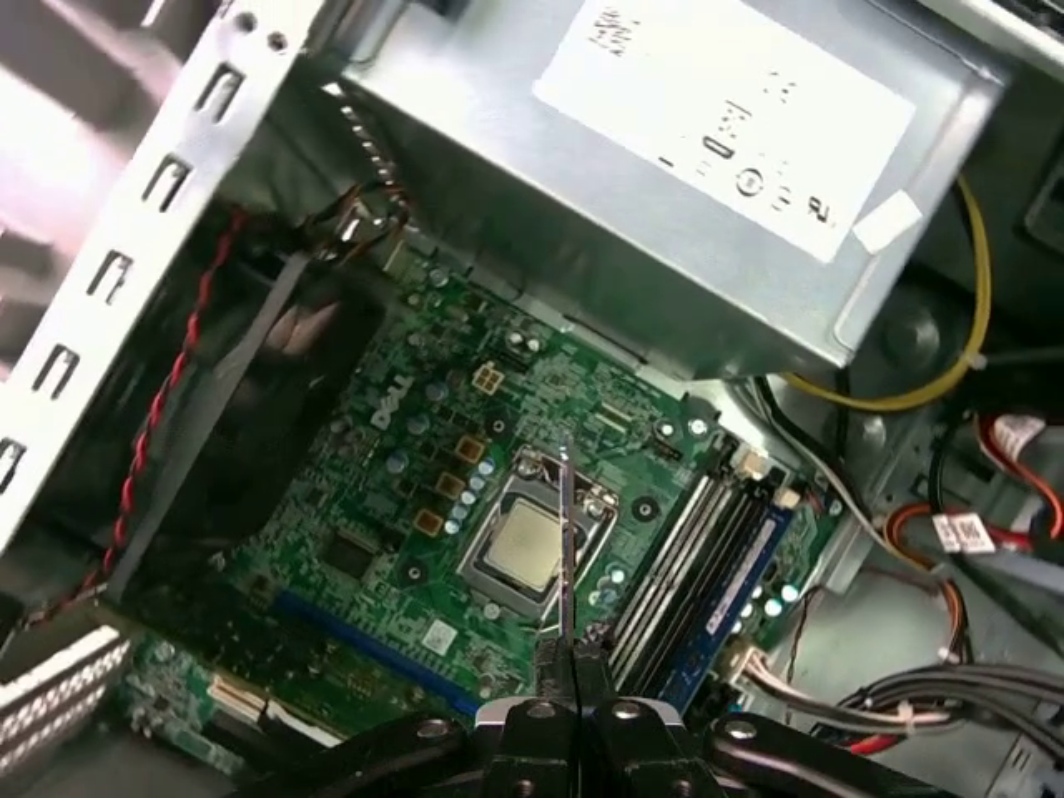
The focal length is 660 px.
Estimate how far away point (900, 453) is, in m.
0.303
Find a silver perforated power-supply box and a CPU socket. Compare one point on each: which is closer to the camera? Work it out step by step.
Silver perforated power-supply box: at (715, 178), depth ≈ 15.1 cm
CPU socket: at (511, 564), depth ≈ 28.7 cm
Comparison: 15.1 < 28.7
Closer: silver perforated power-supply box
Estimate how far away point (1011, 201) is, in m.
0.211
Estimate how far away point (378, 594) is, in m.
0.292
